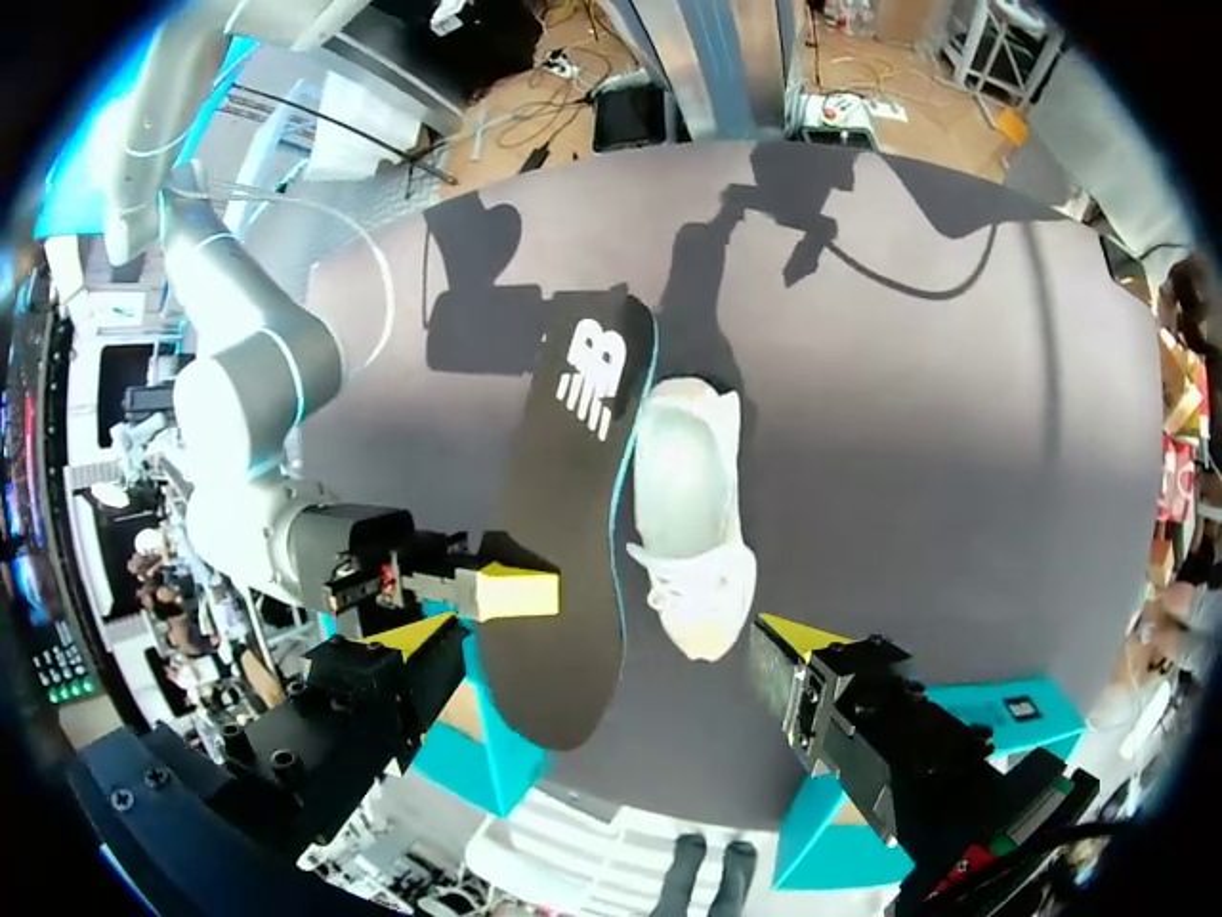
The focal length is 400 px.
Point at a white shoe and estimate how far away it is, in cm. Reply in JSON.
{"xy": [697, 562], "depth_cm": 26.1}
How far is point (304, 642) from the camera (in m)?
2.088
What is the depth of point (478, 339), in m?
0.504
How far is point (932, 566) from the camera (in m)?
0.325
